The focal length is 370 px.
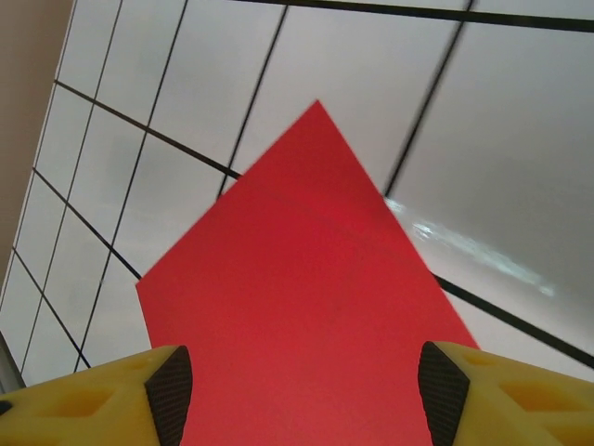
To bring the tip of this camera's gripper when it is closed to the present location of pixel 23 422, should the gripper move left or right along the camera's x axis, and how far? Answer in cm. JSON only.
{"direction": "left", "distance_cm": 4.6}

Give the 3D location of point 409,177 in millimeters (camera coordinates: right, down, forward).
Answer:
(47, -21, 154)

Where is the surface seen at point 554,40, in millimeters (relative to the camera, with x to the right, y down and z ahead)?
(89, -65, 126)

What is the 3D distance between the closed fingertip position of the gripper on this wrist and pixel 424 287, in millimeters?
74

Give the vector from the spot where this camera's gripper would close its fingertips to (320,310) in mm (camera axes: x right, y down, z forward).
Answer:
(9, 5, 82)

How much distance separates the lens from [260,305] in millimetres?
197

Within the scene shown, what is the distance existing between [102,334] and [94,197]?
117 millimetres

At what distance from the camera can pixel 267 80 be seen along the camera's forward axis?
206 mm

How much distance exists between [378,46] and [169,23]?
180 millimetres

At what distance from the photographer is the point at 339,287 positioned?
0.17m

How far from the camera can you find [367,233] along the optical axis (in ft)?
0.54

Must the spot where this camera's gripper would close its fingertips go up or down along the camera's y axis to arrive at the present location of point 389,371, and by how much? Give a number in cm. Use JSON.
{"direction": "down", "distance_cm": 2.6}

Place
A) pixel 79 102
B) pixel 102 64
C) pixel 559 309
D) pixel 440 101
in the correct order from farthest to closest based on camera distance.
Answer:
pixel 79 102 → pixel 102 64 → pixel 440 101 → pixel 559 309

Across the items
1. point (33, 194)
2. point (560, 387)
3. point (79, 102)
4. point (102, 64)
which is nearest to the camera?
point (560, 387)

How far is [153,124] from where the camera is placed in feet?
0.89

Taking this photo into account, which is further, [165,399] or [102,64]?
[102,64]

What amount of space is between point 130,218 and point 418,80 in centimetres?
22.7

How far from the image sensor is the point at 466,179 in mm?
140

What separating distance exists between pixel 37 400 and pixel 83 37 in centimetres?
40.0

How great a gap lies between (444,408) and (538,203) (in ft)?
0.28

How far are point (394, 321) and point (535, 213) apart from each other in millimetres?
66

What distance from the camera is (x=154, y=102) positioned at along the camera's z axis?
273mm

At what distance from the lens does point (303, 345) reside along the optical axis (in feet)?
0.59

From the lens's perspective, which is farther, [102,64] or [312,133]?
[102,64]

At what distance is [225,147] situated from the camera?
0.22m

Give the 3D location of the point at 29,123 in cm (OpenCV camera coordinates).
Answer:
(-30.6, -11.9, 41.5)

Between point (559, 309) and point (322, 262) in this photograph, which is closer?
point (559, 309)
